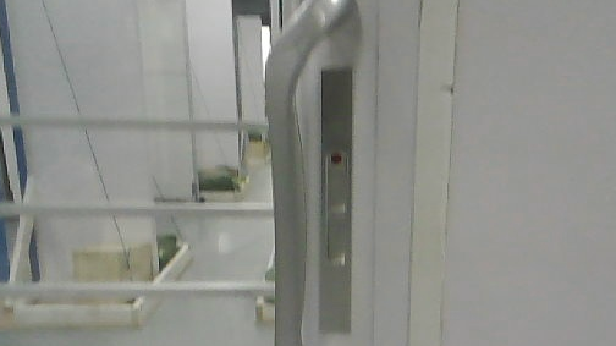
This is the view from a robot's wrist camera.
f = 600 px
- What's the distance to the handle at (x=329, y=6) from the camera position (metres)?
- I'd say 0.436 metres.
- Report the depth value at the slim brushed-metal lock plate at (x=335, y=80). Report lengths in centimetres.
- Estimated at 46.9 centimetres.
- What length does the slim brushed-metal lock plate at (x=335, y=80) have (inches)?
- About 8.4 inches, I think.
